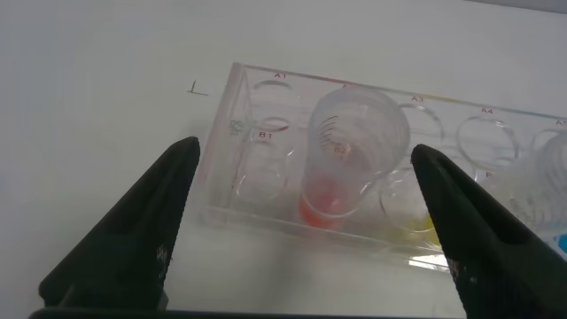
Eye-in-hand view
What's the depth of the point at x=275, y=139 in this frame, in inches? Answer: 8.5 inches.
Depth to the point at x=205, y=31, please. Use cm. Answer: Close to 26.1 centimetres.
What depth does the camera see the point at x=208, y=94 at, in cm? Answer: It's roughly 23.4 centimetres from the lens.
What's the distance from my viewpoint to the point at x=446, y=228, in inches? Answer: The camera is 3.6 inches from the point at x=446, y=228.
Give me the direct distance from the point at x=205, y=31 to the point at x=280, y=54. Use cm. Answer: It comes to 7.3 centimetres.
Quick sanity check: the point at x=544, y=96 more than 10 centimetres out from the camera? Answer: Yes
